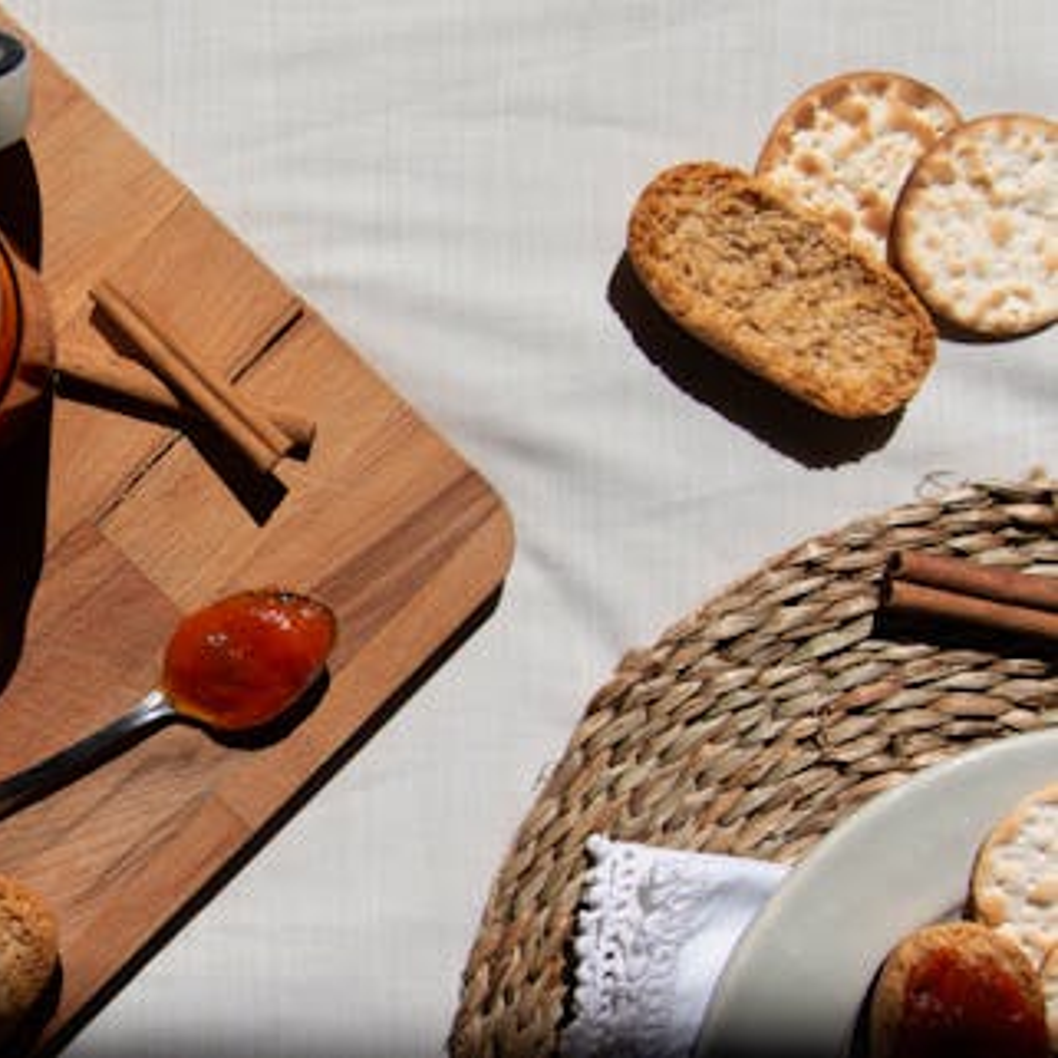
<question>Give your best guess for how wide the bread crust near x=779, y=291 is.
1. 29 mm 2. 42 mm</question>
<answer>2</answer>
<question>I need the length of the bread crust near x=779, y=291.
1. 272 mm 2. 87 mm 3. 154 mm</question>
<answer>2</answer>
